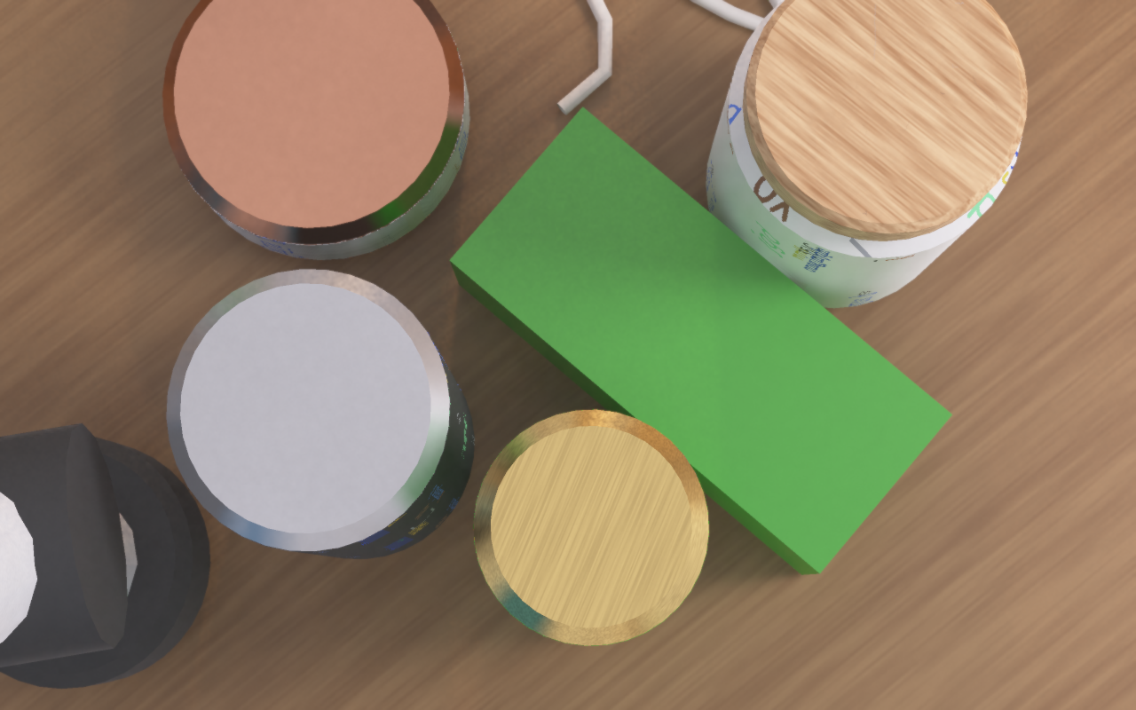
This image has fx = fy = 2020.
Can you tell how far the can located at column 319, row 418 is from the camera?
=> 46.7 cm
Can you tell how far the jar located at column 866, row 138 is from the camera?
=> 48.1 cm
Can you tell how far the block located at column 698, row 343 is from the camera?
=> 54.7 cm
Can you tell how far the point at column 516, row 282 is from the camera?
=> 54.9 cm
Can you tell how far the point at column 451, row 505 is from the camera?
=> 56.5 cm
